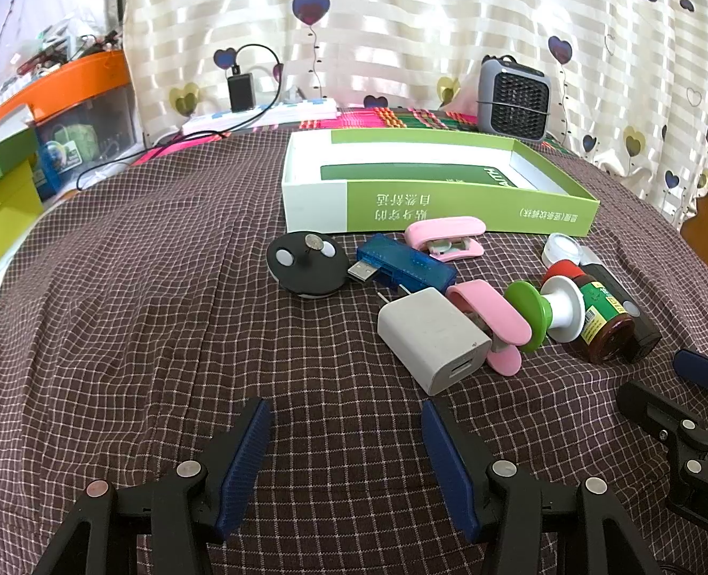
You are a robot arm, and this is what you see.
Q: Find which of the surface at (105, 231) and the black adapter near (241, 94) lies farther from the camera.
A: the black adapter near (241, 94)
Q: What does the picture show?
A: Robot gripper jaws face a dark checked cloth holding small items such as a white charger, pink clips, a small bottle and a green and white box, with a heart-patterned curtain behind.
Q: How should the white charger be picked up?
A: Grip it by the sides of its plastic body, keeping clear of the metal prongs and the pink clip beside it.
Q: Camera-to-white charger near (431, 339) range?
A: 12.4 cm
